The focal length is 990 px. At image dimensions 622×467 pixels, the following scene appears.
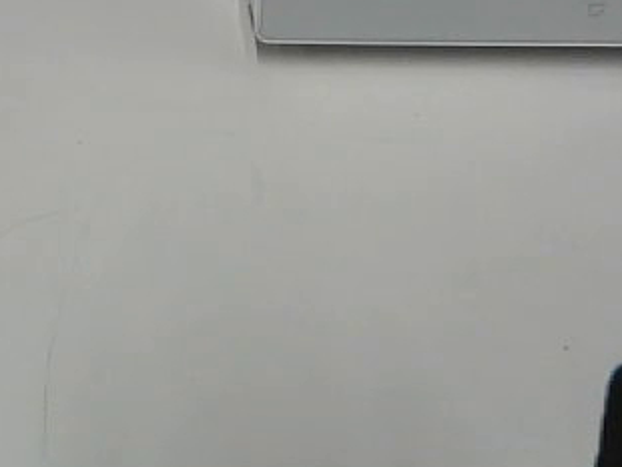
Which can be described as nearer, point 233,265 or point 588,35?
point 233,265

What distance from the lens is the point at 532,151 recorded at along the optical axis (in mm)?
514

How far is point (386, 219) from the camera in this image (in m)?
0.48

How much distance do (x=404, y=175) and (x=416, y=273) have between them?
0.200ft

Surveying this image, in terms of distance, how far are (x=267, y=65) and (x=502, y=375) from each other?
0.22m

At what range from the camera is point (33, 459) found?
379 mm

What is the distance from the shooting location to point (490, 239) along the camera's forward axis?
0.47 m

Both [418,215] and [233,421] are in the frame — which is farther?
[418,215]

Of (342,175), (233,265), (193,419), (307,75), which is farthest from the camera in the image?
(307,75)

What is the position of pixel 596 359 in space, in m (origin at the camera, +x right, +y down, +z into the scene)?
(0.120, 0.054, 0.437)

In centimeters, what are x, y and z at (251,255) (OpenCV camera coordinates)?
(-2.7, 1.0, 45.5)

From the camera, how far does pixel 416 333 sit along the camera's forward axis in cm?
43.6

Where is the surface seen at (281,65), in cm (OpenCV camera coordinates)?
(-1.6, -9.2, 54.1)

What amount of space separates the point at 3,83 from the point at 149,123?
0.275 feet

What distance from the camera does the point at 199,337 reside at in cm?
42.3

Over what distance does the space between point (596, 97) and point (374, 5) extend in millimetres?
129

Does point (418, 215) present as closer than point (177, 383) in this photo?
No

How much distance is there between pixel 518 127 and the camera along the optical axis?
525mm

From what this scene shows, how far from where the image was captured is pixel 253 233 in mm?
463

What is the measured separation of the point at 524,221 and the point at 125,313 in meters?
0.20

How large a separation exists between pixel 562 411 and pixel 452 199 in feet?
0.39

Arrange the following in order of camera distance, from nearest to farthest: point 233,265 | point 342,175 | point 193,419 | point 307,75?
1. point 193,419
2. point 233,265
3. point 342,175
4. point 307,75

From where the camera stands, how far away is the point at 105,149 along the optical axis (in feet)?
1.60
